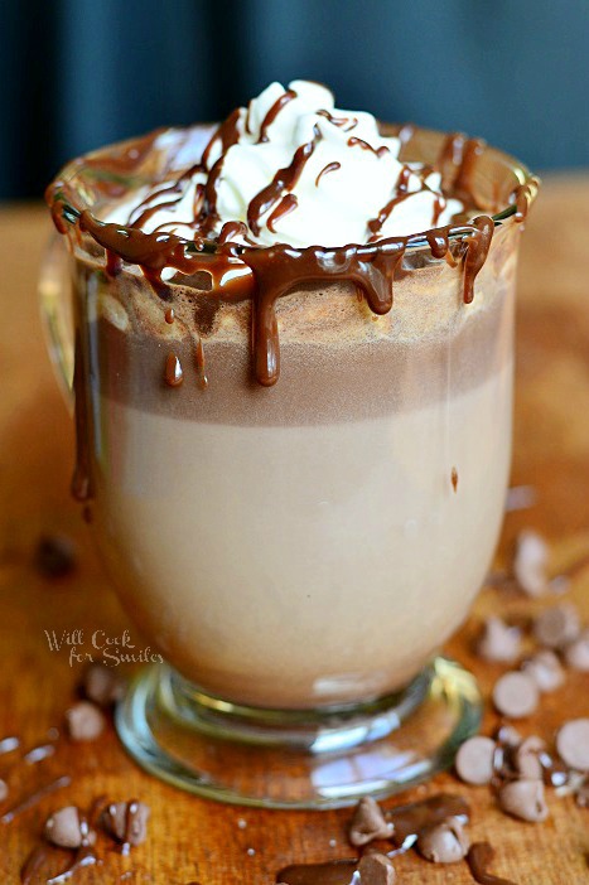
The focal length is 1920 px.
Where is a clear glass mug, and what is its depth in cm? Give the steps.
Location: (293, 501)
Edges: (202, 127), (323, 803)
Span in pixels = sqrt((323 - 202)**2 + (803 - 127)**2) = 687 px
Actual span ~ 13.5 cm
Distance from the camera = focal length * actual span / span in pixels = 1920 * 13.5 / 687 = 37.7 cm
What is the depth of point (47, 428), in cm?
53.8
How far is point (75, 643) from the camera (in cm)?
44.2
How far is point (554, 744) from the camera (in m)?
0.403
